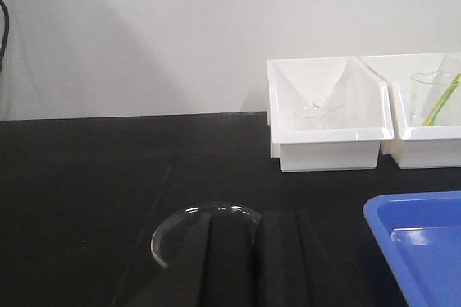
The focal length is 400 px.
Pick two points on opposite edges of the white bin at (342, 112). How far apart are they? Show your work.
Real size ≈ 15.2 cm
Edges: (269, 116), (389, 111)
Size in pixels = √((389 - 269)² + (116 - 111)²) = 120 px
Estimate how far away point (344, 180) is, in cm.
51.9
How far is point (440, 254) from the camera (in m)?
0.382
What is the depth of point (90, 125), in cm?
76.0
